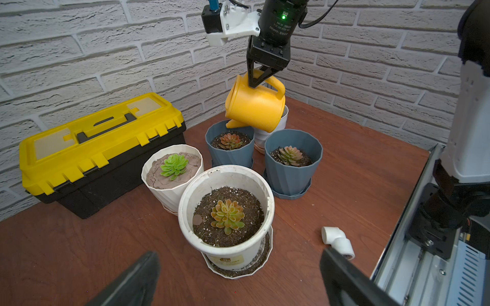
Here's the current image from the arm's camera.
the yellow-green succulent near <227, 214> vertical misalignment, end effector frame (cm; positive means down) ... +13.5
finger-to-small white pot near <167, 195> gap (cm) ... 31.1
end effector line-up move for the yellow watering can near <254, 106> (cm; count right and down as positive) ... [+2.8, -1.3]
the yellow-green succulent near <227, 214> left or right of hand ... left
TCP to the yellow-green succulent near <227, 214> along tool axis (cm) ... 17.0
